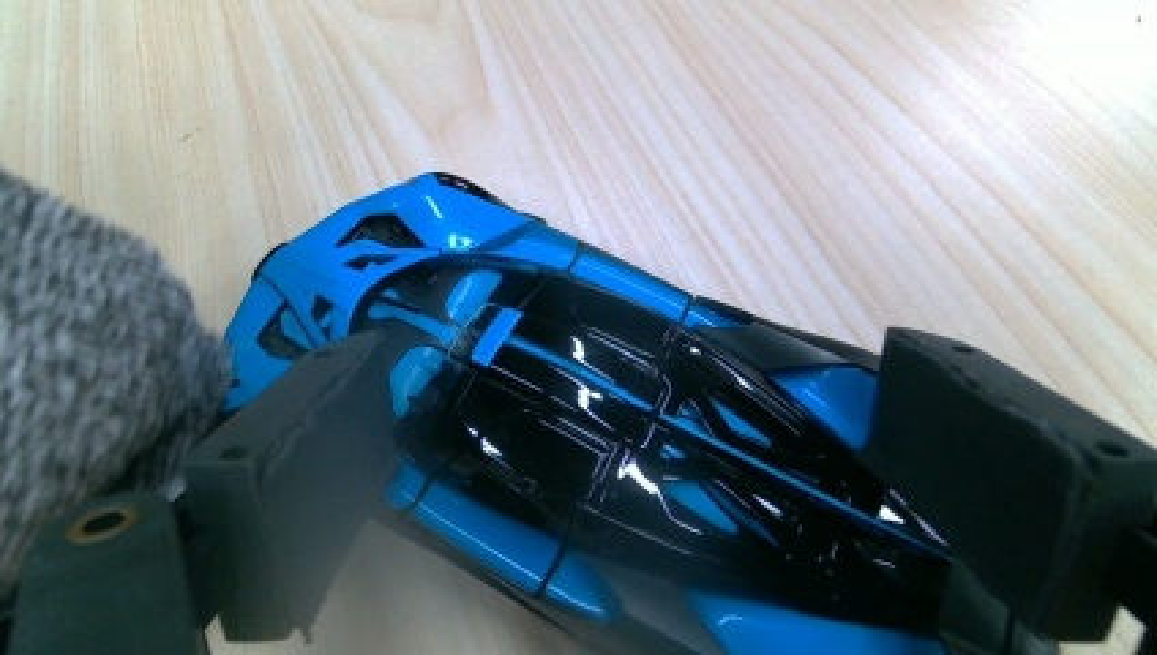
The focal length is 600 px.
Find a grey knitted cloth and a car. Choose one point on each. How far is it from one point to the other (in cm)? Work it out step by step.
Grey knitted cloth: pixel (113, 364), depth ~ 8.0 cm
Car: pixel (628, 435), depth ~ 8.7 cm
Gap in the image plane ~ 7.1 cm
Depth gap = 8.7 - 8.0 = 0.7 cm
Straight-line distance = sqrt(gap in the image plane**2 + depth gap**2) = sqrt(7.1**2 + 0.7**2) = 7.1 cm
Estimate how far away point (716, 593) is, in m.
0.083
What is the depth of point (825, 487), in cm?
8.6
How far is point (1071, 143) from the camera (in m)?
0.163
